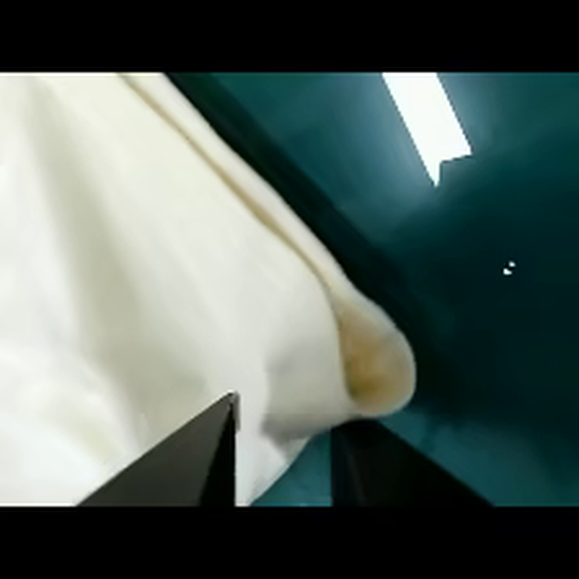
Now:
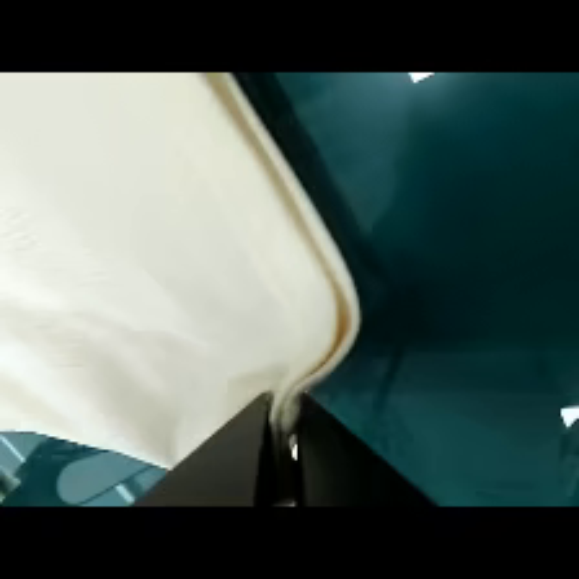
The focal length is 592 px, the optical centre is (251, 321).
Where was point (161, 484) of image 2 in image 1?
on the gripper
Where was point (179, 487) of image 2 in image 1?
on the gripper
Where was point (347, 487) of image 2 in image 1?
on the gripper
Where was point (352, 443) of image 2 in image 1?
on the gripper
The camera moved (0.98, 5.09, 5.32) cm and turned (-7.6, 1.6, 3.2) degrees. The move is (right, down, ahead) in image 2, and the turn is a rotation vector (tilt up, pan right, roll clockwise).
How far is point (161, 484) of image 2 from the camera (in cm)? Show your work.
Same point in image 1: it moves with the camera, so can't triangulate
Depth ≈ 10.9 cm
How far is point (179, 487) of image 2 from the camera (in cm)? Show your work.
Same point in image 1: it moves with the camera, so can't triangulate
Depth ≈ 11.0 cm
